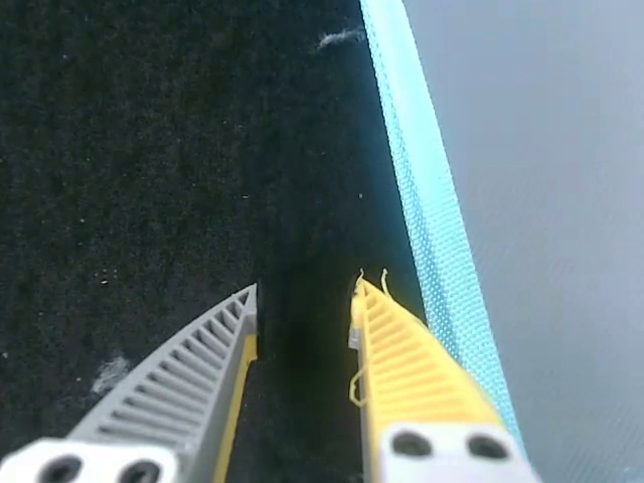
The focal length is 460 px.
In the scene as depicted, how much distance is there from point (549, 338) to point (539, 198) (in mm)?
44

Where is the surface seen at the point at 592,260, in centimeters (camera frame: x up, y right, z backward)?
(-0.8, 8.9, -14.6)

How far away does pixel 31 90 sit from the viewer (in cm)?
14.9

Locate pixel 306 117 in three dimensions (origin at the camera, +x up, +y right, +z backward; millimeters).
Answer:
(38, -1, -148)

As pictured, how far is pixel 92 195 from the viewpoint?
14.4 centimetres

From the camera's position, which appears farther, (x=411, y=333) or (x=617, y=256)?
(x=617, y=256)

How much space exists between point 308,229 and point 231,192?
27 millimetres

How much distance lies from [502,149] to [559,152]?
0.021m

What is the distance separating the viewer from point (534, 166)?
0.150 metres

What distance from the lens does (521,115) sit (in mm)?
155

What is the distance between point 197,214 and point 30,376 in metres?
0.069

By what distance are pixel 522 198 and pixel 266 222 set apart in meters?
0.082

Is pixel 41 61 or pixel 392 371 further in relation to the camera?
pixel 41 61

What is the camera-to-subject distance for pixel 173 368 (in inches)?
3.75

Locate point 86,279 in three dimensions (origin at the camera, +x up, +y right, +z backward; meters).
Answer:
(-0.013, -0.069, -0.141)

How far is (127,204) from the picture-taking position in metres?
0.144

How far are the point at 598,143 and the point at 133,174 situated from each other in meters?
0.153

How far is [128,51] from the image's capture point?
15.0cm

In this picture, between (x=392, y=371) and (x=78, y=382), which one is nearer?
(x=392, y=371)

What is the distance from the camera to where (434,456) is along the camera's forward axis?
0.073 meters

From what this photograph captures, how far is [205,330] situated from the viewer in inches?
4.22
